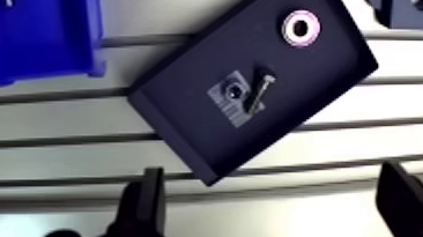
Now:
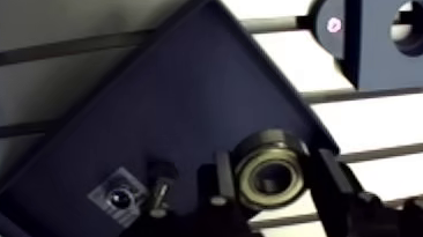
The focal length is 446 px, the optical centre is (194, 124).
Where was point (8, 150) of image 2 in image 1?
[152, 55]
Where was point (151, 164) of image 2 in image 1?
[257, 70]
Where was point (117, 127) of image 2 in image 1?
[237, 41]
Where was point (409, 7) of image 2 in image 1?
out of view
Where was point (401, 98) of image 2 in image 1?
[413, 43]
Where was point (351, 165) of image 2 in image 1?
[380, 87]
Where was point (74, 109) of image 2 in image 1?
[216, 23]
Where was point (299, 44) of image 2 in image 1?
out of view
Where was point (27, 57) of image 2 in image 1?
out of view
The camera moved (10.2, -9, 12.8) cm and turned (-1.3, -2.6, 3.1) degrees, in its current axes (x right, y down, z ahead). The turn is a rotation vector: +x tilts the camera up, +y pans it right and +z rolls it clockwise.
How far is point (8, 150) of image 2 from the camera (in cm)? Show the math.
Match in image 1: (152, 55)
Lens distortion: too large to triangulate
Depth ~ 28.3 cm
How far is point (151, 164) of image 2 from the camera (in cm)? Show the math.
Match in image 1: (257, 70)
Lens distortion: small
Without the rotation = (257, 70) rotated by (1.3, 2.6, -3.1) degrees = (275, 55)
Disparity in x = 275 - 151 = 124 px
Pixels from centre = 275 - 194 = 81 px
Depth = (focal length * move right - pixels from centre * move ahead) / disparity = (446 * 10.2 - 81 * 12.8) / 124 = (4549.2 - 1036.8) / 124 = 3512.4 / 124 = 28.3 cm
